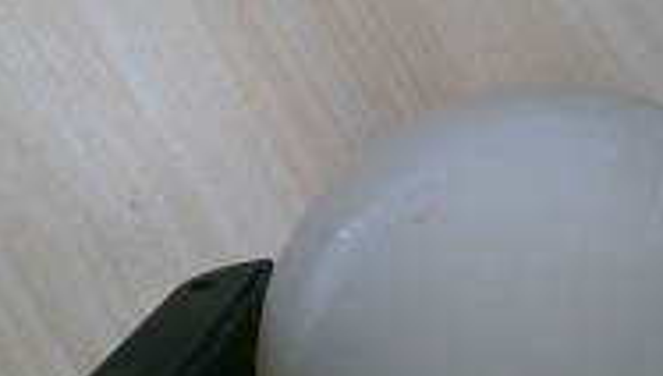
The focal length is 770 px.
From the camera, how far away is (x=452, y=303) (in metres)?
0.075

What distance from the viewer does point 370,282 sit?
0.254 feet

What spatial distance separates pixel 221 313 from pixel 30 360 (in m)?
0.094

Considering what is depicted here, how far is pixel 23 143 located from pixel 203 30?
0.043 meters

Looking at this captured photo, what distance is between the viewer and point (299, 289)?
8.2 cm

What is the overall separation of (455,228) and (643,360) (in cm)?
2.3

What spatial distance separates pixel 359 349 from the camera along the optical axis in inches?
3.07

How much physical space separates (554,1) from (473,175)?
0.277 feet

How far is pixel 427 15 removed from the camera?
0.151 meters

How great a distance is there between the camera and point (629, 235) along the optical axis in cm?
7.2

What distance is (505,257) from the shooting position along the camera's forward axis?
73 millimetres

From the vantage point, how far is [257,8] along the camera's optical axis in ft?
0.516

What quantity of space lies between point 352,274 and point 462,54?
0.273 ft

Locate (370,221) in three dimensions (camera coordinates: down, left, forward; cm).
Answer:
(0.3, -0.4, 7.8)

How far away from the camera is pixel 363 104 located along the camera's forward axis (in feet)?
0.502

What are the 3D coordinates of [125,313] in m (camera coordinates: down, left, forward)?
(0.025, 0.040, 0.160)

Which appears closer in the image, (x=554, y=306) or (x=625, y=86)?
(x=554, y=306)

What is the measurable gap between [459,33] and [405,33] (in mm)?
10

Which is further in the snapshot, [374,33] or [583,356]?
[374,33]

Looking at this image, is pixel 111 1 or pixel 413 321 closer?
pixel 413 321

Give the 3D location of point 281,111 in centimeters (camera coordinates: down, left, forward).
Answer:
(-1.5, 0.9, 15.6)
